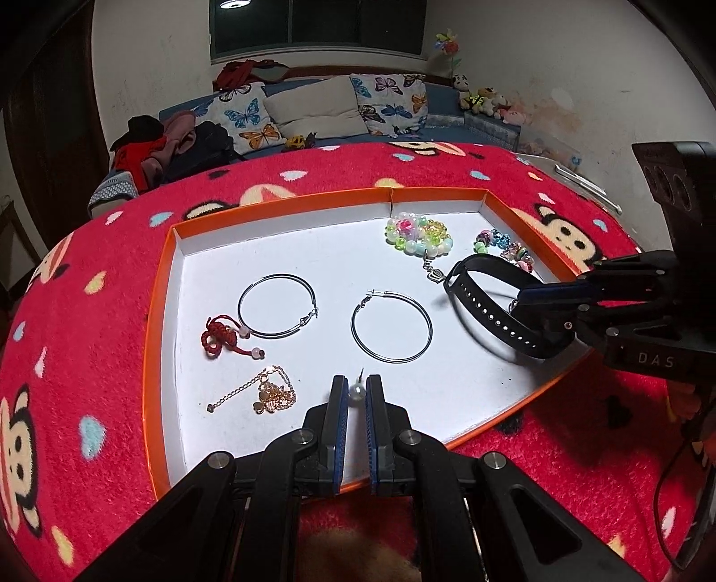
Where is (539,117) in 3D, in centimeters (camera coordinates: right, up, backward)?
(133.7, 143.5, -130.7)

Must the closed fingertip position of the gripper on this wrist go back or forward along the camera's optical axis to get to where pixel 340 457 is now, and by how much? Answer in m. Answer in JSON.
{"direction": "back", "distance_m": 0.053}

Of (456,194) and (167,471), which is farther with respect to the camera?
(456,194)

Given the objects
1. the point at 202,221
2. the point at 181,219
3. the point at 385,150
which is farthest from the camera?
the point at 385,150

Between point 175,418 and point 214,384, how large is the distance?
0.030 metres

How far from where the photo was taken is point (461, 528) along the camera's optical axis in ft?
0.146

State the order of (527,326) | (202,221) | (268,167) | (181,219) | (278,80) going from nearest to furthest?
(527,326), (202,221), (181,219), (268,167), (278,80)

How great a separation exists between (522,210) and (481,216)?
0.082m

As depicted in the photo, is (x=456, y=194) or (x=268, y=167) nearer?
(x=456, y=194)

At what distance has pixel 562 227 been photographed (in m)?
0.276

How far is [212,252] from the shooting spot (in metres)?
0.190

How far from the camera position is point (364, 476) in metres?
0.110

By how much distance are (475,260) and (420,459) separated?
0.129 metres

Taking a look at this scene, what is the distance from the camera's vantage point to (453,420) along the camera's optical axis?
0.429ft

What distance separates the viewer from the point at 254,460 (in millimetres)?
71

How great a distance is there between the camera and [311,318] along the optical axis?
0.163 metres

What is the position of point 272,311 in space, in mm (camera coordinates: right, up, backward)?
(-53, 0, -163)

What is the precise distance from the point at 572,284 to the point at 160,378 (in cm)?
23.6

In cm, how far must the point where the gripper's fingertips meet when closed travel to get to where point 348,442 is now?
3.0

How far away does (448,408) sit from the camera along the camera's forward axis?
0.442 ft

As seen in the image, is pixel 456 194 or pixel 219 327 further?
pixel 456 194

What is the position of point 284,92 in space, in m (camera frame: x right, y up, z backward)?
(-0.430, 1.267, -1.174)

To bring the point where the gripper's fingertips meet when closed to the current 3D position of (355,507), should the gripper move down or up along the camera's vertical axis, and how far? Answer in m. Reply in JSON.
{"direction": "down", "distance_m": 0.054}

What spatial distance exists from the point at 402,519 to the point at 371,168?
0.348 m

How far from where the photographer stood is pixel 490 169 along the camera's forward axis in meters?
0.363

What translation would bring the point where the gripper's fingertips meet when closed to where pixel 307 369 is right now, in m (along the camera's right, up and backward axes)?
(-0.027, 0.004, -0.012)

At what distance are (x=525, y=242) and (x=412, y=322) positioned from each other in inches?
6.08
